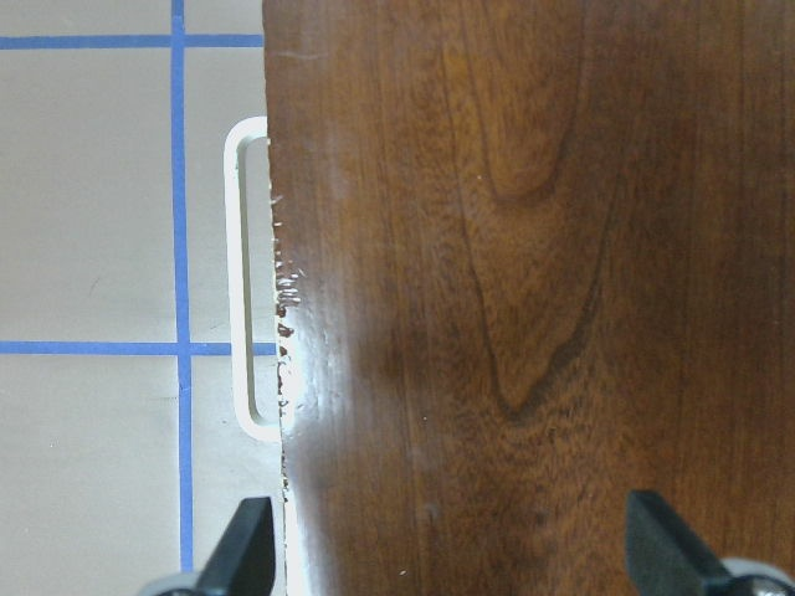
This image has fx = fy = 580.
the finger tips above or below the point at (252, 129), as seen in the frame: below
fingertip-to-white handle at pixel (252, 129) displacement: 8.9 centimeters left, 12.9 centimeters up, 14.9 centimeters forward
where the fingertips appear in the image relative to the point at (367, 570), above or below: above
